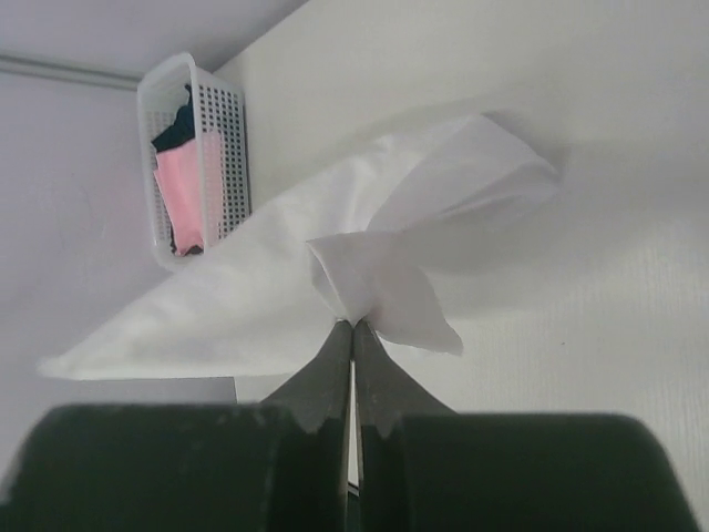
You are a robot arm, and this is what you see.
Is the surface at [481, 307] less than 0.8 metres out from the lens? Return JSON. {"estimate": true}
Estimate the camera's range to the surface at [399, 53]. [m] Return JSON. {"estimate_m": 0.493}
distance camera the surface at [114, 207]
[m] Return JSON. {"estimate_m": 0.813}
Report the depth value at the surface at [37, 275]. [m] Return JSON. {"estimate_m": 0.734}
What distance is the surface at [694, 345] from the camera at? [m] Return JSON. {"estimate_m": 0.327}
